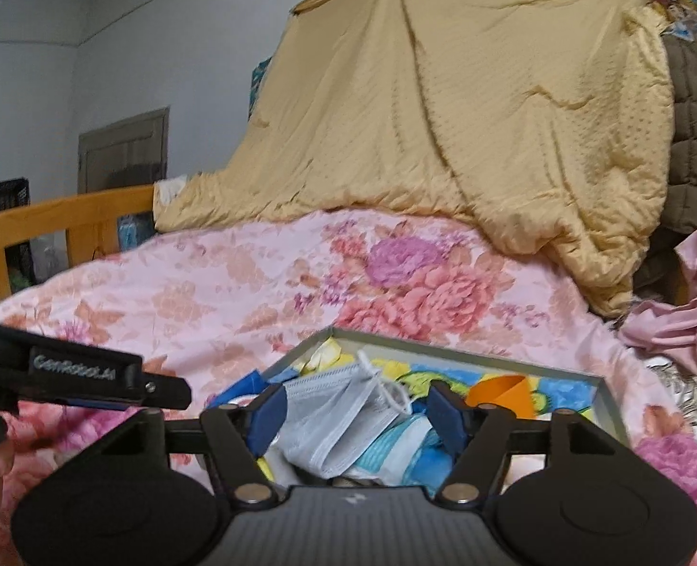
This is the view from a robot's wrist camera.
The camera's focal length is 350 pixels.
what's the real distance the point at <179, 324> to the point at <444, 8>
A rough figure will do. Tell me briefly.
Around 109 centimetres.
what's the real distance the point at <536, 178> to the point at <349, 466>
A rough figure will do. Tell me briefly.
Around 70 centimetres.
what's the real distance the point at <503, 383> to the point at <425, 514>
A rough figure will do. Tell me briefly.
Around 21 centimetres.
